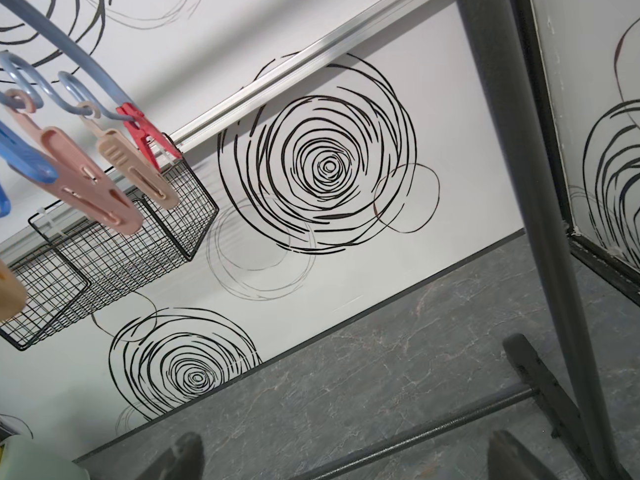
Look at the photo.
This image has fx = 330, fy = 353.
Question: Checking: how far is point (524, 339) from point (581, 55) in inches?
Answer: About 12.5 inches apart.

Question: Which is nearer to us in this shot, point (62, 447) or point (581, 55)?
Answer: Point (581, 55) is closer.

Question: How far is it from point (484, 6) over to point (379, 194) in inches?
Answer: approx 18.3 inches

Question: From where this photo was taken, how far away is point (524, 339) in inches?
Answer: 14.6 inches from the camera.

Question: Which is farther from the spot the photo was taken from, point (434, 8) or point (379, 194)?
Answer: Point (379, 194) is deeper.

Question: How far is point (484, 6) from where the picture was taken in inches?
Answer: 4.7 inches.

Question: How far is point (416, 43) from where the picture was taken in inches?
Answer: 19.0 inches or so.

